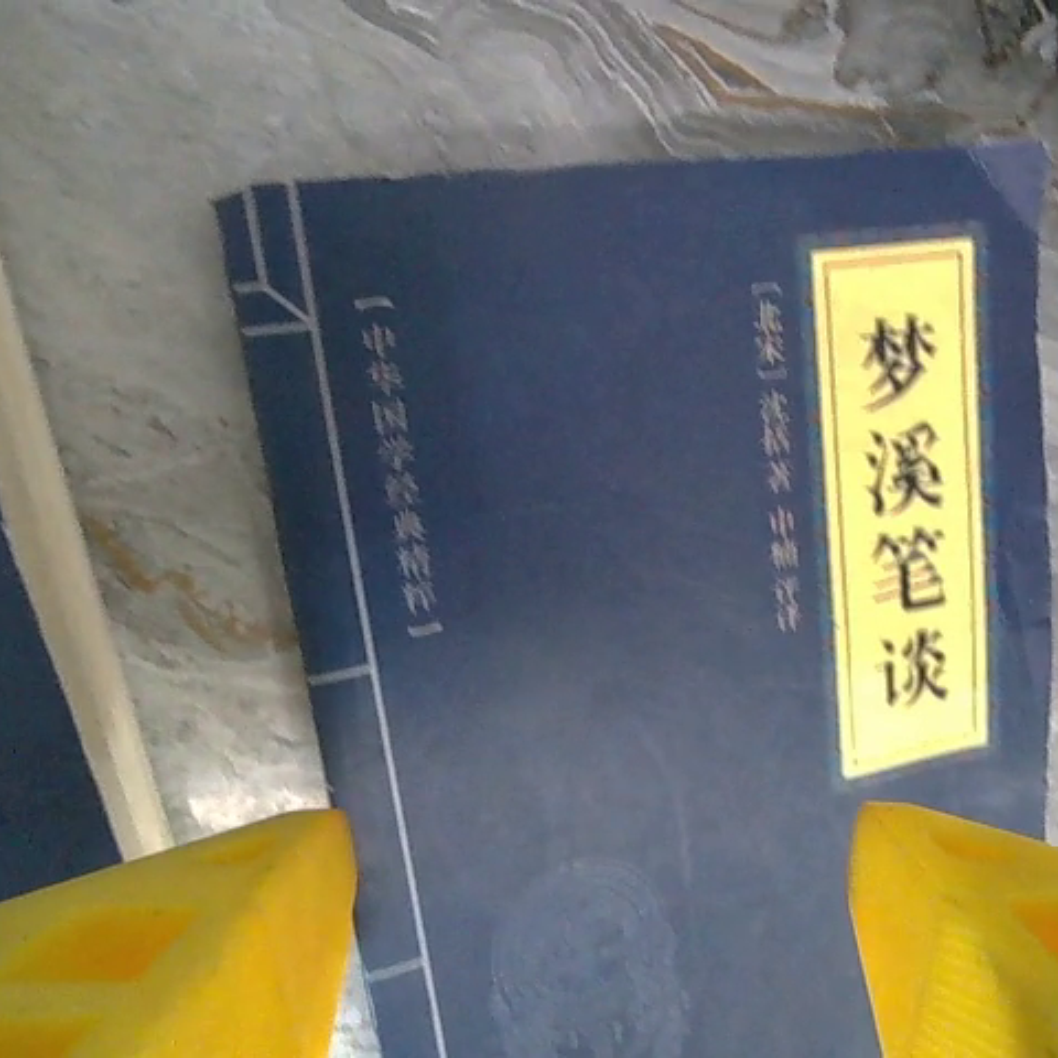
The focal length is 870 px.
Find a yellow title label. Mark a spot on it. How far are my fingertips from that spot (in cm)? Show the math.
Where the fingertips would meet: pixel (598, 855), depth ≈ 9.3 cm
Yellow title label: pixel (904, 508), depth ≈ 14.9 cm
Forward = object depth - fingertip depth = 14.9 - 9.3 = 5.6 cm
Right of the fingertips ≈ 5.4 cm
Down from the fingertips ≈ -3.9 cm
Total distance = √(forward² + right² + down²) = √(5.6² + 5.4² + (-3.9)²) = 8.7 cm
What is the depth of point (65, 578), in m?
0.116
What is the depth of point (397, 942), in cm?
13.4
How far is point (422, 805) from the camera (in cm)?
13.2
